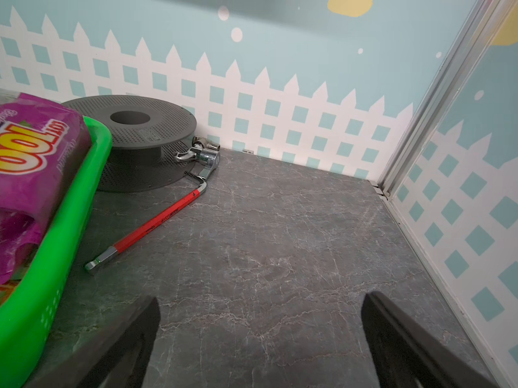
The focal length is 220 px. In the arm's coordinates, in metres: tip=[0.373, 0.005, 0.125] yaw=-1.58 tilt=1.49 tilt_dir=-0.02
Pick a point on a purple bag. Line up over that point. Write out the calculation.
Purple bag: at (22, 142)
Going straight down, the gripper lands: below the image
Offset right in the image ≈ -0.167 m
Offset up in the image ≈ 0.083 m
Image right, in the arm's axes = (cos(yaw), sin(yaw)) = (cos(-1.58), sin(-1.58)) = (-0.009, -1.000)
Image up, in the arm's axes = (-sin(yaw), cos(yaw)) = (1.000, -0.009)
Move = offset right · image right + offset up · image up = -0.167 · (-0.009, -1.000) + 0.083 · (1.000, -0.009) = (0.085, 0.166) m
Goal = tip + move = (0.373, 0.005) + (0.085, 0.166) = (0.458, 0.171) m
Length of the move = √(0.085² + 0.166²) = 0.186 m
Lined up to begin with (within 0.02 m)? 0.186 ≥ 0.02, so no
